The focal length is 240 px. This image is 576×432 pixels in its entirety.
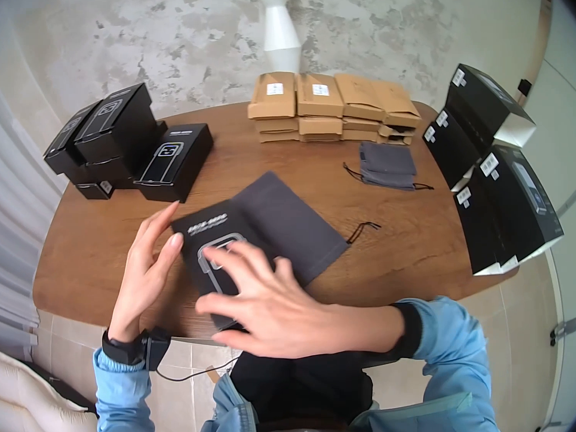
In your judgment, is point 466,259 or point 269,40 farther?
point 269,40

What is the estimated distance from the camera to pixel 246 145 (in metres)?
0.511

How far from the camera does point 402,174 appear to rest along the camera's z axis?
0.444 m

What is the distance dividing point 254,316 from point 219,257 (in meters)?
0.071

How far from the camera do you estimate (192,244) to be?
293 mm

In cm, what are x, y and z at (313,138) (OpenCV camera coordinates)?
(5.9, -17.4, 50.6)

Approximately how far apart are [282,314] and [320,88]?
434 millimetres

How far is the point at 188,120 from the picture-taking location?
58.6 cm

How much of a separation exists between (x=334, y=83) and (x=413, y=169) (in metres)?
0.252

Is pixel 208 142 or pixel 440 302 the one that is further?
pixel 208 142

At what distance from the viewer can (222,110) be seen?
2.004ft

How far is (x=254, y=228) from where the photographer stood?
326 millimetres

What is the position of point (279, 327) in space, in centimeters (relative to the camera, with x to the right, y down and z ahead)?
(-0.7, 9.7, 18.9)

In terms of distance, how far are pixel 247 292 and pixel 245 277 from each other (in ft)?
0.048

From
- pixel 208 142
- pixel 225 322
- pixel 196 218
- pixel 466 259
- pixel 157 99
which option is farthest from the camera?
pixel 157 99

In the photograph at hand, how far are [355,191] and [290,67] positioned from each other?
35.22 inches

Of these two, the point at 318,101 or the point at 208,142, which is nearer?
the point at 318,101

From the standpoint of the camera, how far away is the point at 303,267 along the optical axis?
0.343 metres

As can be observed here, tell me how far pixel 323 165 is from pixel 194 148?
262 millimetres

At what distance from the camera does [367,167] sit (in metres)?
0.453

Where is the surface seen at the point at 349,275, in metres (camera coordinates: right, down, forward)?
(0.095, 0.090, 0.343)

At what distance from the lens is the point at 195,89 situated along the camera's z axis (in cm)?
131.4

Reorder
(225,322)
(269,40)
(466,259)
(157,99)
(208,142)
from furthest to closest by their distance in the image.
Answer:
(157,99) > (269,40) > (208,142) > (466,259) > (225,322)
